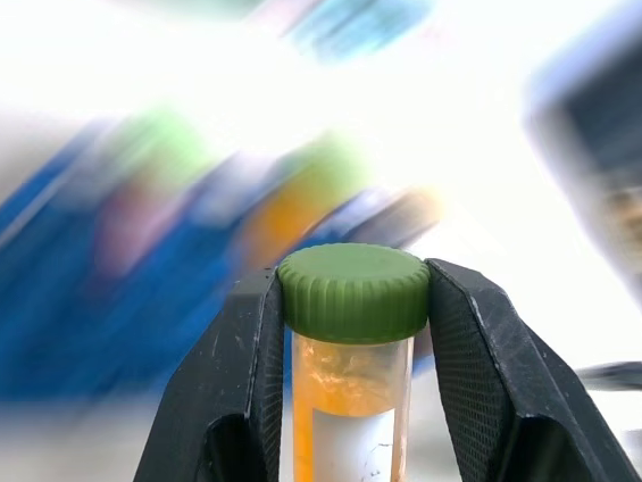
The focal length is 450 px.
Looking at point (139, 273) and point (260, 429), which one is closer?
point (260, 429)

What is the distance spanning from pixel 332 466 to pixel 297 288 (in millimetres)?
39

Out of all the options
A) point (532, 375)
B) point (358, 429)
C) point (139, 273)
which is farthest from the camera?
point (139, 273)

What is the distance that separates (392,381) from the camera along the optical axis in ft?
0.302

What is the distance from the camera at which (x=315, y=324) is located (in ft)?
0.295

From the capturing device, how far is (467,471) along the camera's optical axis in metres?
0.072

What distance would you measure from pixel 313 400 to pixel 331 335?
0.052ft

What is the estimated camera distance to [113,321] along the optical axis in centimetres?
18.6

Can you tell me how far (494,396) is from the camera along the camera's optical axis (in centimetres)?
6.2

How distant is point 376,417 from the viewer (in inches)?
3.54

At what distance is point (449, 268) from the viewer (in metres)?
0.090

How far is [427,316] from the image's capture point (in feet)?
0.310

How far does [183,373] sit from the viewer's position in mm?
64

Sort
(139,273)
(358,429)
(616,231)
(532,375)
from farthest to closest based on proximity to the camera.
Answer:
(616,231), (139,273), (358,429), (532,375)

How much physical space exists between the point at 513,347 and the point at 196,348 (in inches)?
1.83

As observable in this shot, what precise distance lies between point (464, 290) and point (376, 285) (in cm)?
1.7

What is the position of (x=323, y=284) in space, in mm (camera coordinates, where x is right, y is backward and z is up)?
(0, -88, -9)

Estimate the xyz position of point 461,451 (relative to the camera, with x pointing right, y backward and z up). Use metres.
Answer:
(0.024, -0.075, -0.036)

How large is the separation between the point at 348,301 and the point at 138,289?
0.446ft

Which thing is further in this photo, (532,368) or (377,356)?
(377,356)

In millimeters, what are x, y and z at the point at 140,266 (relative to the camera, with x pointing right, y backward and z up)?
(-79, -196, -11)

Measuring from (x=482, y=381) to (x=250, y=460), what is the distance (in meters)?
0.035

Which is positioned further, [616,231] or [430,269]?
[616,231]
